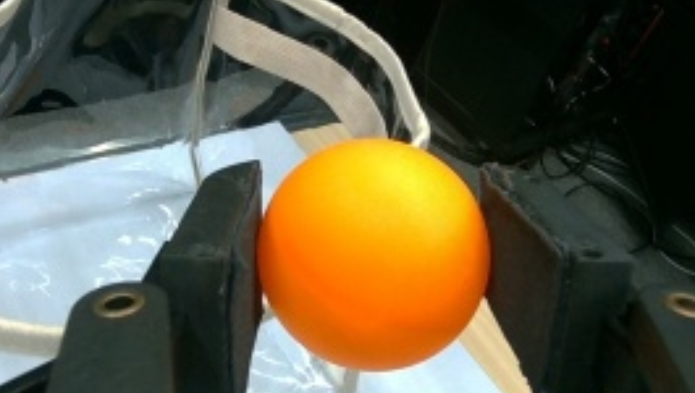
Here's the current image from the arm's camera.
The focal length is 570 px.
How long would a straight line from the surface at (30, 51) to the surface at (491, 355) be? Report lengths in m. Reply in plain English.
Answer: I'd say 0.383 m.
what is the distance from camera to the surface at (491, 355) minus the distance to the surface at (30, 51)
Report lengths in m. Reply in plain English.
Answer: The surface at (491, 355) is 0.145 m farther back.
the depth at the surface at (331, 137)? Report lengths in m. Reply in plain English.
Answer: 0.585 m from the camera.
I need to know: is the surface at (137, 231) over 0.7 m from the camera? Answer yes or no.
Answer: no
